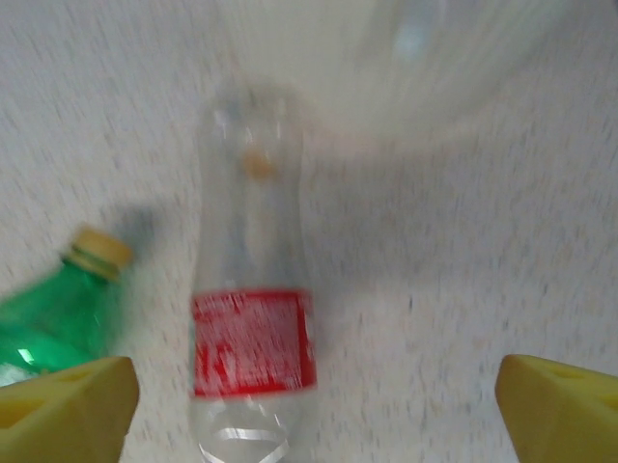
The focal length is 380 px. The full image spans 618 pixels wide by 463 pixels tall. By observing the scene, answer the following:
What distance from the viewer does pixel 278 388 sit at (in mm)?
159

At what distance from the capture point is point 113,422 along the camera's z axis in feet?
0.274

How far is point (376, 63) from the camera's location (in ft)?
0.525

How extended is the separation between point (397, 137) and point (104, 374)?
222 mm

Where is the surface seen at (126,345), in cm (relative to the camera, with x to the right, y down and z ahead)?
(-10.7, 6.4, 21.8)

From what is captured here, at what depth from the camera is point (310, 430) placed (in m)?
0.208

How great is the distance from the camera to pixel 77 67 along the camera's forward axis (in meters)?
0.270

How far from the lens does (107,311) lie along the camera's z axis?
223mm

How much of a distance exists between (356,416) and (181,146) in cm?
20.2

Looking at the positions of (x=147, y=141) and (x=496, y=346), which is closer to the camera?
(x=496, y=346)

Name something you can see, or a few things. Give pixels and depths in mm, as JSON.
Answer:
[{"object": "red-labelled bottle", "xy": [253, 338], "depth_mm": 162}, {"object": "green bottle", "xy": [48, 323], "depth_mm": 178}]

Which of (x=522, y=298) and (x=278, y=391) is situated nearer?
(x=278, y=391)

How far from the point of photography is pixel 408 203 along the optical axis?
0.247 m

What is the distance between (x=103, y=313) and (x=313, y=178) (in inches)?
5.77

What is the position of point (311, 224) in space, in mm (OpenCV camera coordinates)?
(1, -7, 241)

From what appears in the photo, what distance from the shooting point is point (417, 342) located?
22.2 centimetres

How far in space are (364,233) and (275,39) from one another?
124 mm

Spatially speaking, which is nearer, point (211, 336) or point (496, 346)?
point (211, 336)
